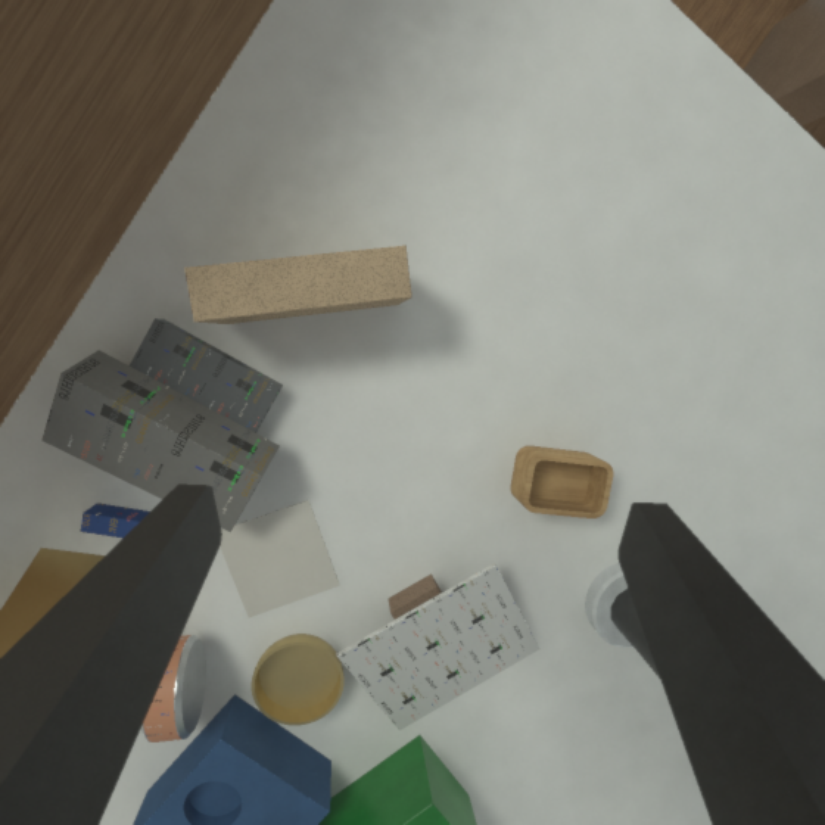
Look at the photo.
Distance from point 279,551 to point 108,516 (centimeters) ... 15
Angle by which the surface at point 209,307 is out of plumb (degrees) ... 90
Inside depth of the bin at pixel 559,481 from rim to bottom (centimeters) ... 3
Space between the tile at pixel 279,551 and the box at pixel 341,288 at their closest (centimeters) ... 18
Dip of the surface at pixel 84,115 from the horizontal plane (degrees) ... 90
